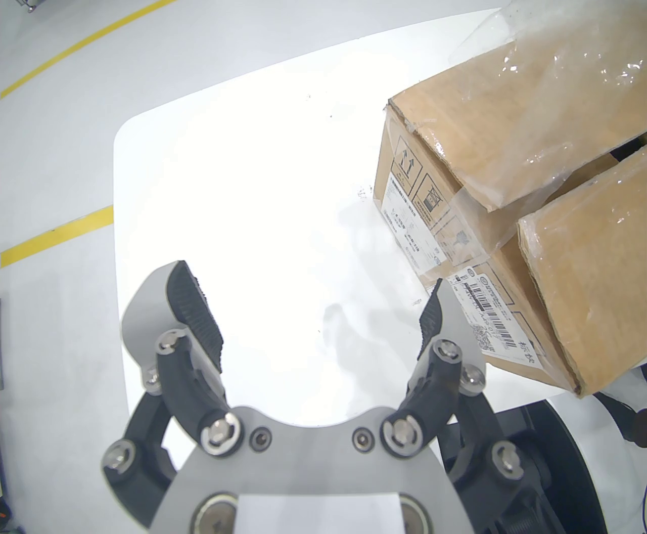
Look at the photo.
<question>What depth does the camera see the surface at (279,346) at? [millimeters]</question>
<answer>322 mm</answer>
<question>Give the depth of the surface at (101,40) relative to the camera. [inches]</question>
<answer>53.8 in</answer>
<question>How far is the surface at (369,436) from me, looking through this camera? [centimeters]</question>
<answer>6.0 cm</answer>
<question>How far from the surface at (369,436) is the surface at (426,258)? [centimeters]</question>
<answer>23.4 cm</answer>
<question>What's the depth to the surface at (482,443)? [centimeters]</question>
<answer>6.7 cm</answer>
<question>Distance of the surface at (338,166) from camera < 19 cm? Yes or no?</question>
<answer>no</answer>
